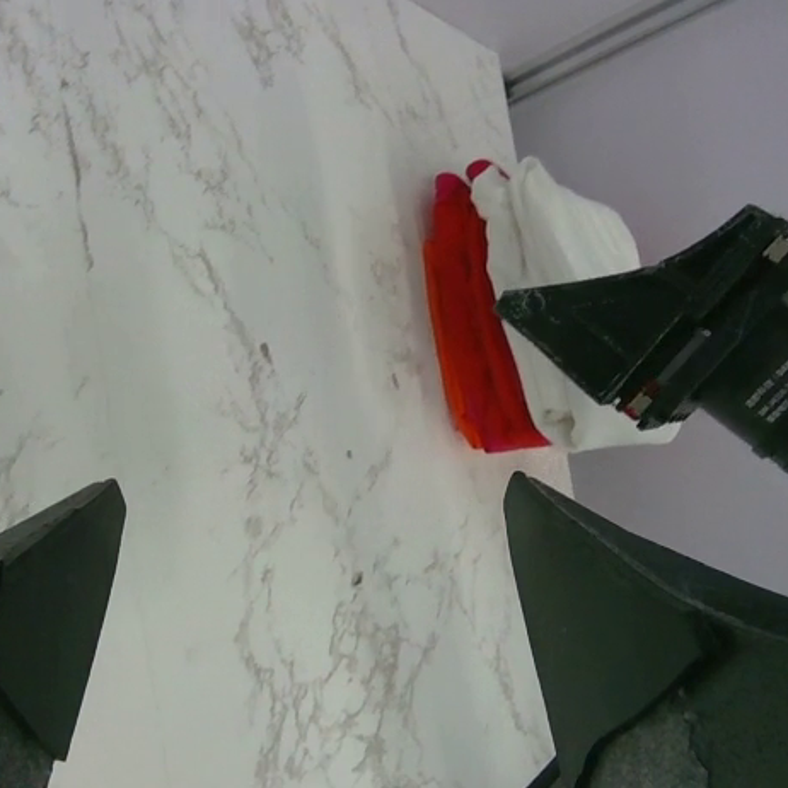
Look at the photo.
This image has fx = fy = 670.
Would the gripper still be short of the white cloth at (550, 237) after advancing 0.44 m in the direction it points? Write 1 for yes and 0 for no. 0
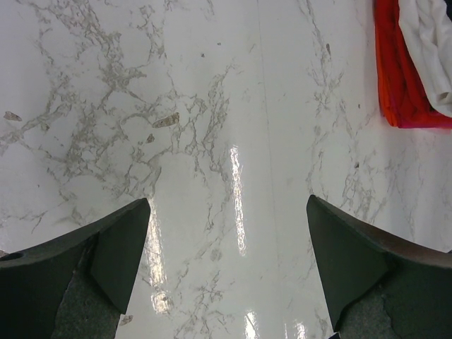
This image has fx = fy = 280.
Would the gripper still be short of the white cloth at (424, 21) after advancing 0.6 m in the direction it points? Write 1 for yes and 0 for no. 0
